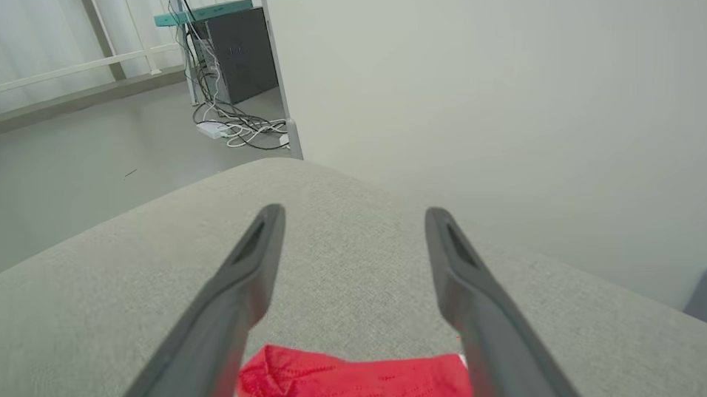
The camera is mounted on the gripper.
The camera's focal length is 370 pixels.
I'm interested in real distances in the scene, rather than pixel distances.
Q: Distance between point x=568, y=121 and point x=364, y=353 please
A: Roughly 0.434 meters.
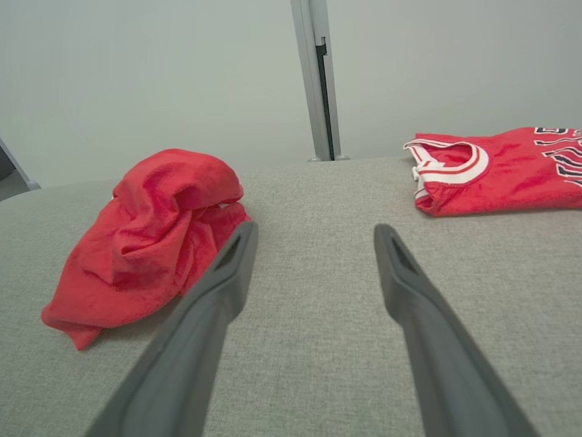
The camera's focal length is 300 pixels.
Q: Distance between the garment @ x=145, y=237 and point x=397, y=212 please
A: Roughly 0.216 meters.
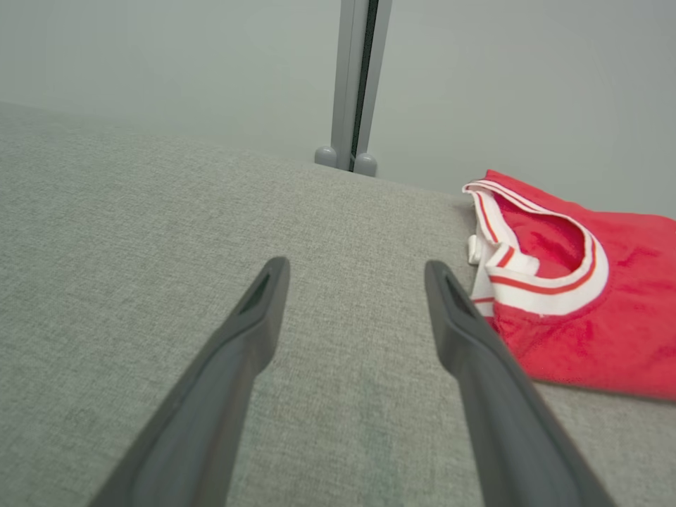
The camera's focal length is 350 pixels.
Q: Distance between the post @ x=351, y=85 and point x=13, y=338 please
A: Roughly 0.488 meters.
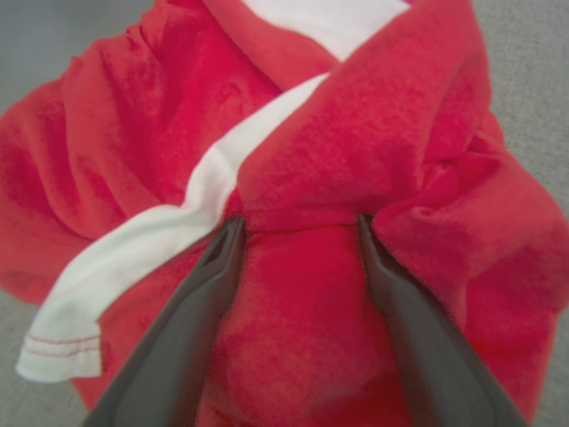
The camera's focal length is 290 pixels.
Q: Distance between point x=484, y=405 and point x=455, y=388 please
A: Roughly 0.005 meters.
